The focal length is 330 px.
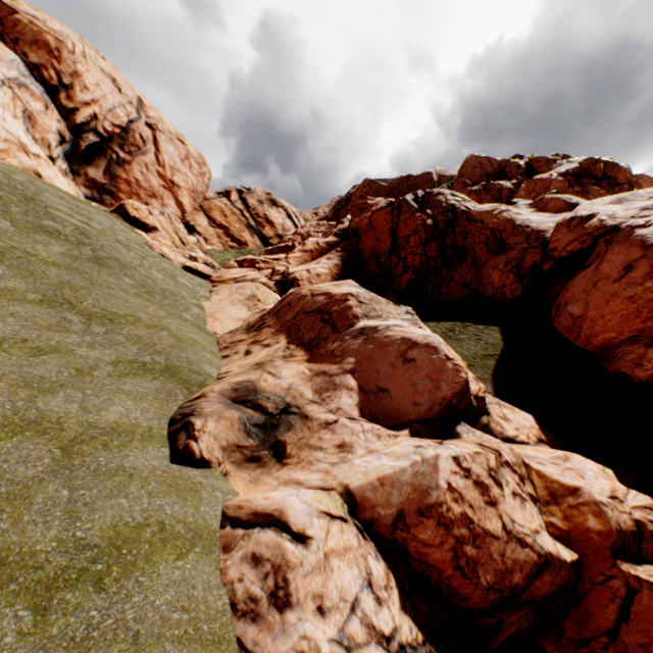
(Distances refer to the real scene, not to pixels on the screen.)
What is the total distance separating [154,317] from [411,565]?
13.0 m

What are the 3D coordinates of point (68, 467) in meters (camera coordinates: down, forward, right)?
(2.94, 6.80, -5.36)

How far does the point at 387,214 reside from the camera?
113ft

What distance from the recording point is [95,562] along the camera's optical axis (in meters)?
5.52

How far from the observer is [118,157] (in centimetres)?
3916

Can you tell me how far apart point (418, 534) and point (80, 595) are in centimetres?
643

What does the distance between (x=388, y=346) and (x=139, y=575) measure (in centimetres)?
920

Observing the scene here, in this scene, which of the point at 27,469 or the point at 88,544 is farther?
the point at 27,469

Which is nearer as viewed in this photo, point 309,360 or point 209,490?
point 209,490

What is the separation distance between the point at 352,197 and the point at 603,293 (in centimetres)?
5540

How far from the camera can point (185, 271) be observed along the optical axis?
2580 centimetres

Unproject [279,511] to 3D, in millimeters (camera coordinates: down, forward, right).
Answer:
(4092, 7215, -1048)

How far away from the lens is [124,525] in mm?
6195

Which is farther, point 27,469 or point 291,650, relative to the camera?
point 27,469

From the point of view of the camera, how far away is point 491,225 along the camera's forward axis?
30109 mm

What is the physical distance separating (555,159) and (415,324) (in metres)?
62.4

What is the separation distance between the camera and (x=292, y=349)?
13750 mm

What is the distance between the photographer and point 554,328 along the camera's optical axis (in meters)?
22.2

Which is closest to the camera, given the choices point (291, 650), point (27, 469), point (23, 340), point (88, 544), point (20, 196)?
point (291, 650)

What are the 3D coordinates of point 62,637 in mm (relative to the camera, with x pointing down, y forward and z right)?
(4412, 4637, -3746)

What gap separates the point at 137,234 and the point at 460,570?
30.6m

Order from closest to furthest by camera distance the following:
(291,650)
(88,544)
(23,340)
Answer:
1. (291,650)
2. (88,544)
3. (23,340)

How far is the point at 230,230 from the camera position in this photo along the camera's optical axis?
5062cm
